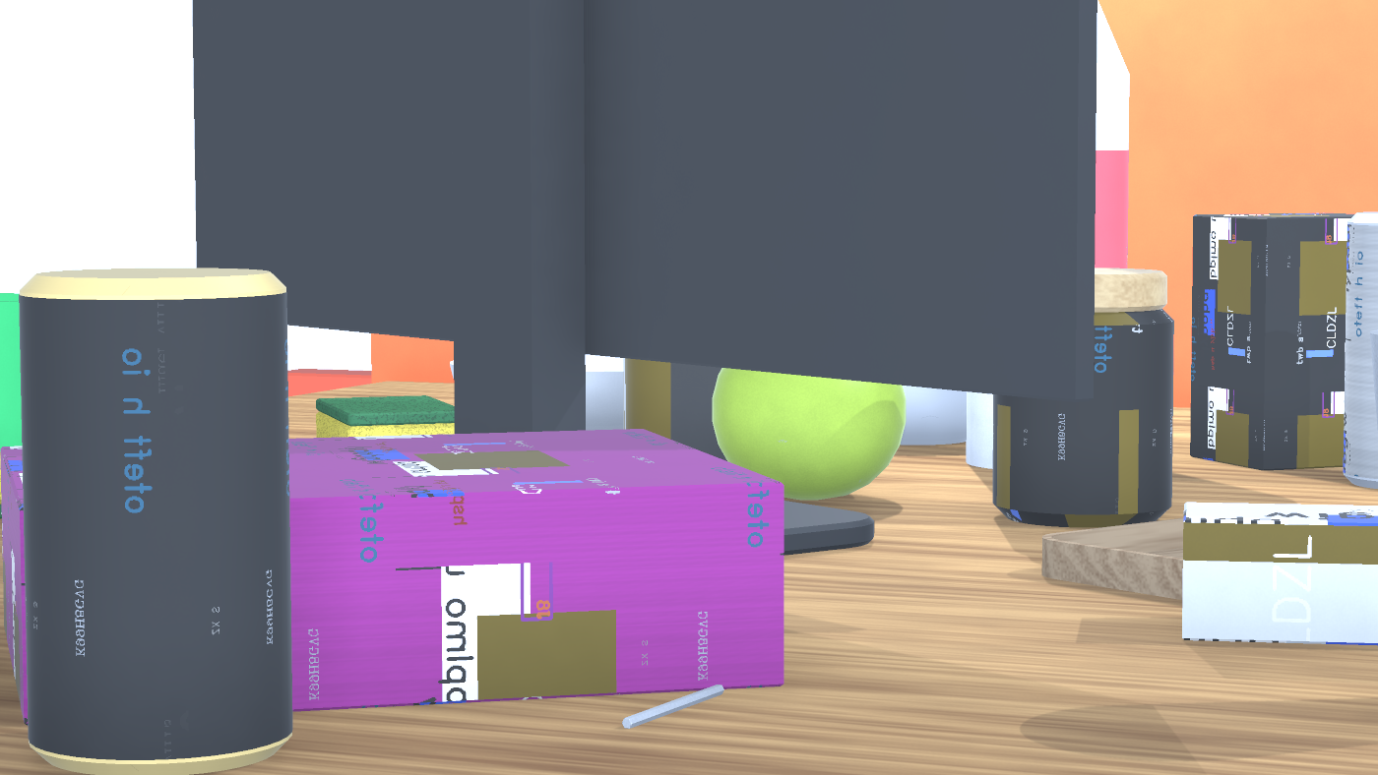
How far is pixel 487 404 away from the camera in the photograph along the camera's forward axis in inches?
45.00

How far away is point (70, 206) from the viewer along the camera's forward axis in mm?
5048

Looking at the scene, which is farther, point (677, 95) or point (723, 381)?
point (723, 381)

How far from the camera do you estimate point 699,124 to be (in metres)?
1.069

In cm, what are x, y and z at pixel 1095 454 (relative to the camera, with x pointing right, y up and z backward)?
(16.1, -2.7, -116.2)

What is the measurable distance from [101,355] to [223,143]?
2.188ft

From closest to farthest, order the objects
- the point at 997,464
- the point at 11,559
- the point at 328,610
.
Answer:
the point at 328,610, the point at 11,559, the point at 997,464

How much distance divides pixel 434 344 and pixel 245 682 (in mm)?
1167

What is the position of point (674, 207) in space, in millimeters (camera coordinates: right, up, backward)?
(-5, 67, -1084)

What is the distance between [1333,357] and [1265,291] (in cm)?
4.9

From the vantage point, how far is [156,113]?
195.59 inches

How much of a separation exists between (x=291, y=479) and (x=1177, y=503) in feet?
1.726

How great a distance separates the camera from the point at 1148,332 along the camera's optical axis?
3.823 feet

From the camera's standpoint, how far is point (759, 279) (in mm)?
1046

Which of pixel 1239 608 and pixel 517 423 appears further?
pixel 517 423

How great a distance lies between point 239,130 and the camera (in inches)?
52.92

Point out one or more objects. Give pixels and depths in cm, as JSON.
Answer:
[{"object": "jar", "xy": [1101, 436], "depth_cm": 116.2}]

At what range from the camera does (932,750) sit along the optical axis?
744mm
